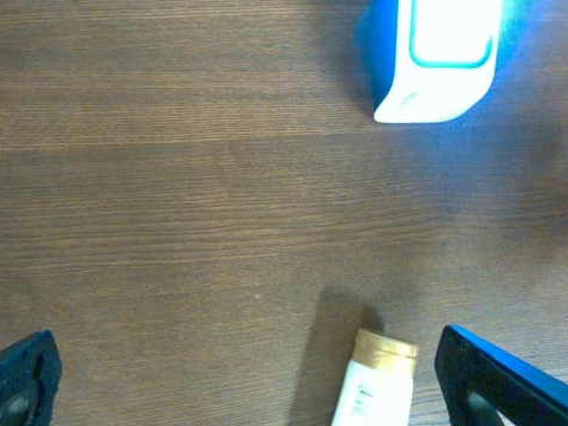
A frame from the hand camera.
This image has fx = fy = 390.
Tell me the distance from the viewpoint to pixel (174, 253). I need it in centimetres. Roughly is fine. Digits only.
32
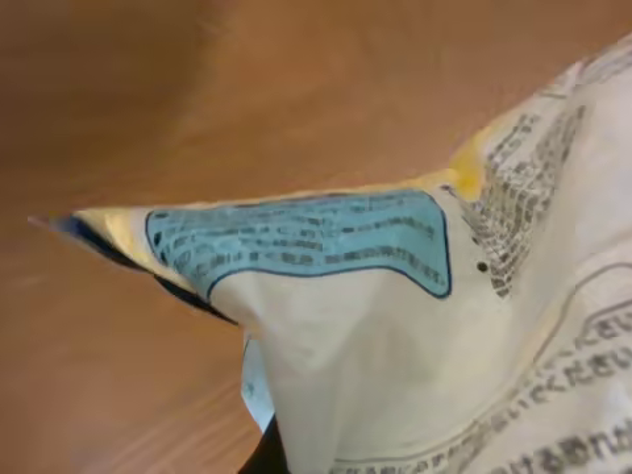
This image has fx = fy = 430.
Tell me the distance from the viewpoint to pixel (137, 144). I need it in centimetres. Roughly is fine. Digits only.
24
